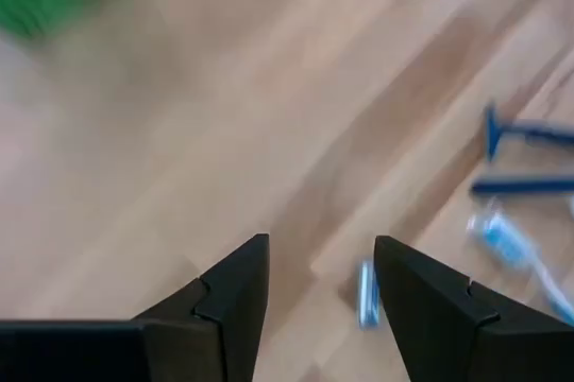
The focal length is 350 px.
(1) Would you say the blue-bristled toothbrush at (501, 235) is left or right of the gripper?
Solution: right
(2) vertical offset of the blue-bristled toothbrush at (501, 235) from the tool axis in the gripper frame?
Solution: 5.0 centimetres down
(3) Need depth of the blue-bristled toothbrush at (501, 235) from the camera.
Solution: 23.3 centimetres
